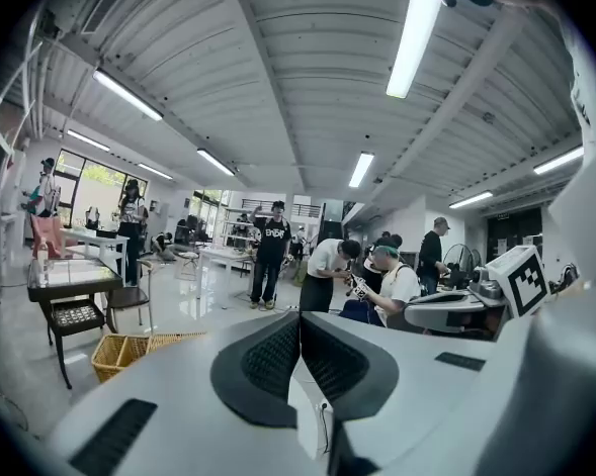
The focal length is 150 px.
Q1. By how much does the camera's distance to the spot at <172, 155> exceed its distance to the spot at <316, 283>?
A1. Approx. 4.3ft

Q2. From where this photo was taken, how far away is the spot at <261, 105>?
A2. Approx. 5.6ft

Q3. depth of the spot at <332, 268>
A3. Approx. 5.0ft

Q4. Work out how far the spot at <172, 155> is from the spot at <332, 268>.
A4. Approx. 14.7ft

